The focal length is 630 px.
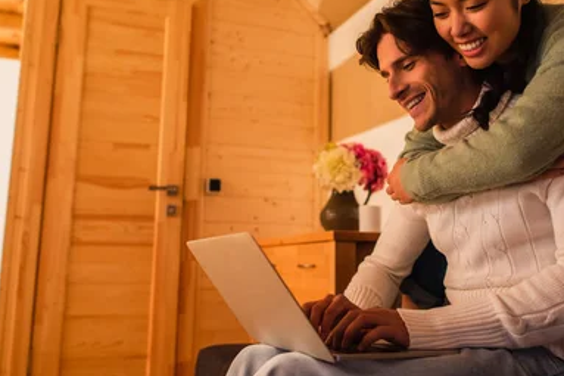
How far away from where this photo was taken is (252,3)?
3.26 metres

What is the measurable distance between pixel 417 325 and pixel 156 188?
2.19m

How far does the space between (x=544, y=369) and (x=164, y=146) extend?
2.34 meters

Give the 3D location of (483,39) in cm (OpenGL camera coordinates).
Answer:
(36, 26, -109)

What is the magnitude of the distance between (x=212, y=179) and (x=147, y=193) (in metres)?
0.31

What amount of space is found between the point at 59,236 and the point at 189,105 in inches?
33.4

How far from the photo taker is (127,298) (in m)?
2.88

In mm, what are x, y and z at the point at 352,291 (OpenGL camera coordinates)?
(144, -208, -1286)

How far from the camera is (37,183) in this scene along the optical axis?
278 centimetres

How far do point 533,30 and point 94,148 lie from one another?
7.21 feet

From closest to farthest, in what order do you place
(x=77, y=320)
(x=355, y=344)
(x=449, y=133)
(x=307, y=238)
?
(x=355, y=344), (x=449, y=133), (x=307, y=238), (x=77, y=320)

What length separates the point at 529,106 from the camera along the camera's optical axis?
0.95m

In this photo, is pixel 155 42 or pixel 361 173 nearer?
pixel 361 173

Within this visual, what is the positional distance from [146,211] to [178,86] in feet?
2.03

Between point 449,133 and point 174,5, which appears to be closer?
point 449,133

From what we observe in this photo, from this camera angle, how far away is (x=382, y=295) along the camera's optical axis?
1272mm

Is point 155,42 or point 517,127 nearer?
point 517,127

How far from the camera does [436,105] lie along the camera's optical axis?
1188 mm

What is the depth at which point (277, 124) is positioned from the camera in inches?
128

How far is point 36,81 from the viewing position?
282cm

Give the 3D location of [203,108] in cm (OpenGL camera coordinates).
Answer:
(-38, 39, -310)

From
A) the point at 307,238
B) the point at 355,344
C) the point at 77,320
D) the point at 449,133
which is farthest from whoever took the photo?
the point at 77,320

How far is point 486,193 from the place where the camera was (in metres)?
1.04
